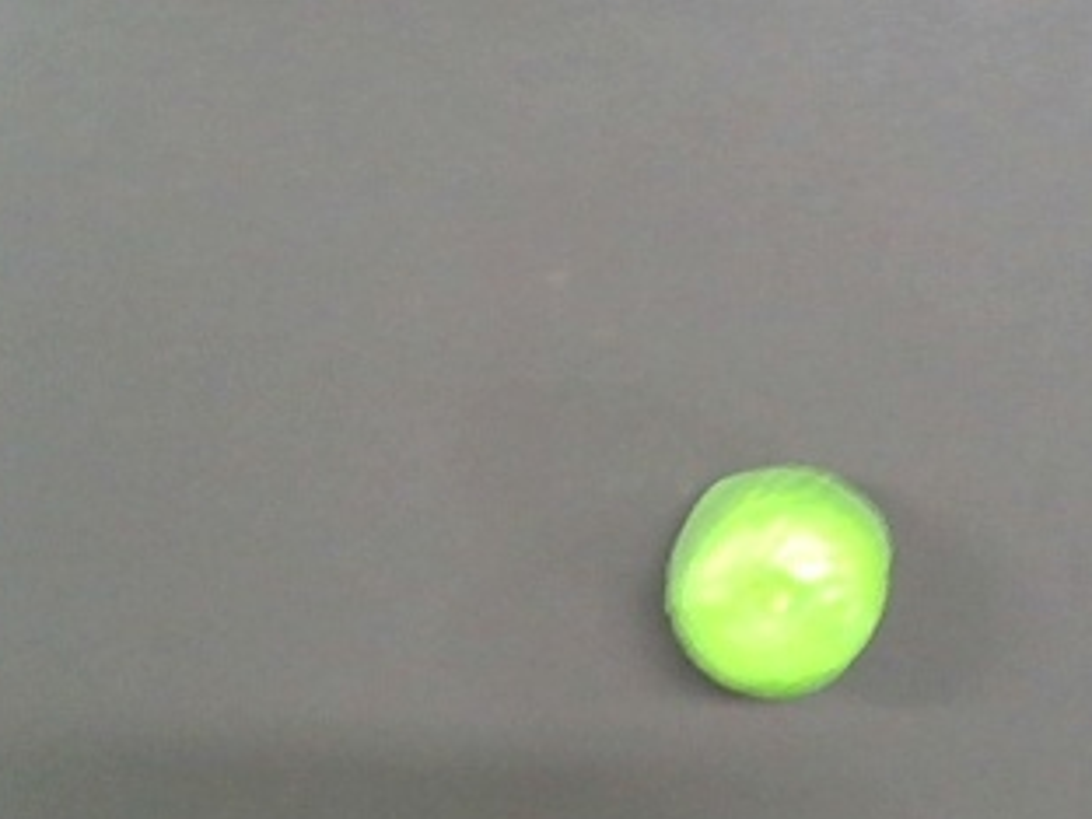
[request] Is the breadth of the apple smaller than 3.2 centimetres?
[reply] No.
